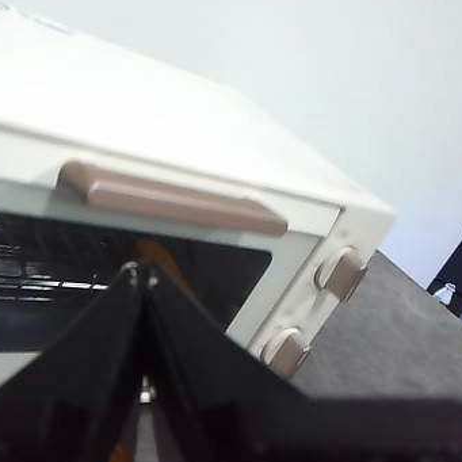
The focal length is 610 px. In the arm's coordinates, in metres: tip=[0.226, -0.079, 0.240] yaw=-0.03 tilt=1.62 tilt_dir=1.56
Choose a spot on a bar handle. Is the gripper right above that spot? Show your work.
Bar handle: pixel (103, 190)
Where the gripper would land: (86, 416)
Offset right in the picture ≈ -0.004 m
Offset up in the picture ≈ 0.138 m
Picture right, in the arm's axes = (cos(yaw), sin(yaw)) = (cos(-0.03), sin(-0.03)) = (1.000, -0.030)
Picture up, in the arm's axes = (-sin(yaw), cos(yaw)) = (0.030, 1.000)
Move = offset right × picture right + offset up × picture up = -0.004 × (1.000, -0.030) + 0.138 × (0.030, 1.000) = (0.000, 0.138) m
New position = tip + move = (0.226, -0.079) + (0.000, 0.138) = (0.226, 0.059) m
Distance to move = √(0.000² + 0.138²) = 0.138 m
Lined up (within 0.02 m)? 0.138 ≥ 0.02, so no
